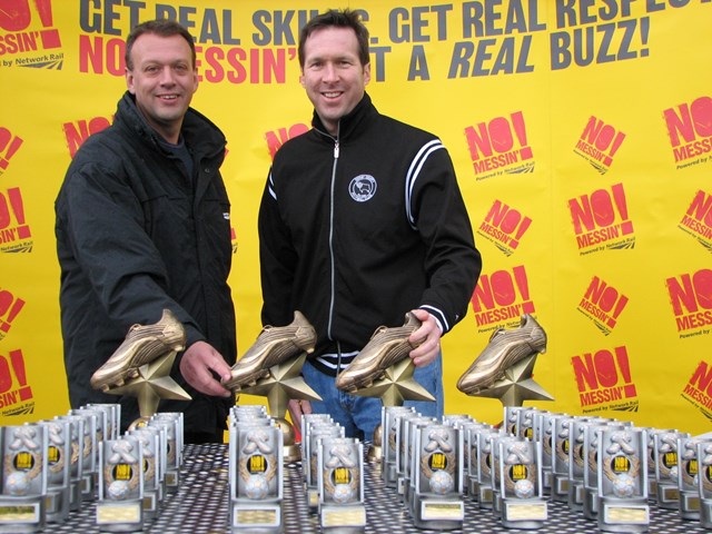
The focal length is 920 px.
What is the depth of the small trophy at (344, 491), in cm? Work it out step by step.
Opposite edges: (340, 437), (343, 533)
Actual size ≈ 15.6 cm
Apparent size = √((343 − 340)² + (533 − 437)²) = 96 px
Distance = focal length × actual size ÷ apparent size = 920 × 15.6 ÷ 96 = 149.5 cm
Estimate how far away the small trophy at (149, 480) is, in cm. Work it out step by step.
Opposite edges: (140, 427), (158, 515)
Actual size ≈ 15.7 cm
Apparent size = √((158 − 140)² + (515 − 427)²) = 90 px
Distance = focal length × actual size ÷ apparent size = 920 × 15.7 ÷ 90 = 160.5 cm
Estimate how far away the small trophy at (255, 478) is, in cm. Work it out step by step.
Opposite edges: (256, 423), (255, 533)
Actual size ≈ 18.1 cm
Apparent size = √((256 − 255)² + (533 − 423)²) = 110 px
Distance = focal length × actual size ÷ apparent size = 920 × 18.1 ÷ 110 = 151.4 cm
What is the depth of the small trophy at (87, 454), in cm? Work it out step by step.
Opposite edges: (80, 409), (93, 498)
Actual size ≈ 17.6 cm
Apparent size = √((93 − 80)² + (498 − 409)²) = 90 px
Distance = focal length × actual size ÷ apparent size = 920 × 17.6 ÷ 90 = 179.9 cm
